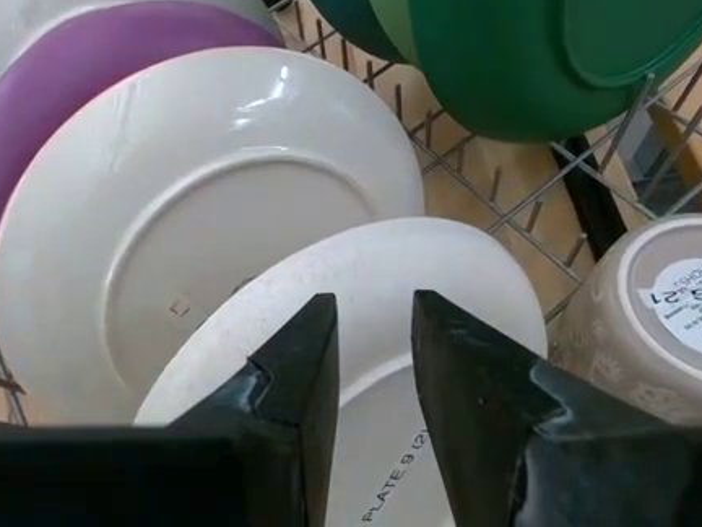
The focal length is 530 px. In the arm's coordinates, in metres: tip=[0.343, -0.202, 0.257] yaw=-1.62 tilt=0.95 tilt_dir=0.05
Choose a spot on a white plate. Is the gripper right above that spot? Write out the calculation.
White plate: at (353, 308)
Spot straight below the gripper: (377, 425)
Gap right in the picture ≈ -0.004 m
Gap up in the picture ≈ 0.028 m
Picture right, in the arm's axes = (cos(yaw), sin(yaw)) = (cos(-1.62), sin(-1.62)) = (-0.049, -0.999)
Picture up, in the arm's axes = (-sin(yaw), cos(yaw)) = (0.999, -0.049)
Move = gap right · picture right + gap up · picture up = -0.004 · (-0.049, -0.999) + 0.028 · (0.999, -0.049) = (0.028, 0.003) m
Target = tip + move = (0.343, -0.202) + (0.028, 0.003) = (0.371, -0.199) m
Distance to move = √(0.028² + 0.003²) = 0.028 m
Lined up (within 0.02 m)? 0.028 ≥ 0.02, so no
